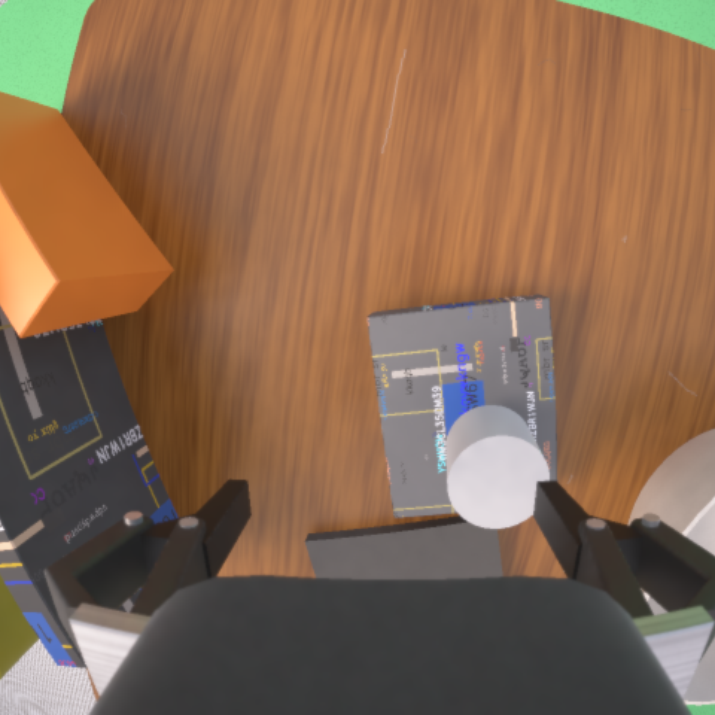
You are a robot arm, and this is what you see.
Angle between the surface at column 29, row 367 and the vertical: 0 degrees
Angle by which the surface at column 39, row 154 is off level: 90 degrees
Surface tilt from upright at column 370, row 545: 90 degrees
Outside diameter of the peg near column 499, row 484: 35 mm
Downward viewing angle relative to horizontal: 76 degrees
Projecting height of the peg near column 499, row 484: 35 mm
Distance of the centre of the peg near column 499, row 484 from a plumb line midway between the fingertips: 34 mm
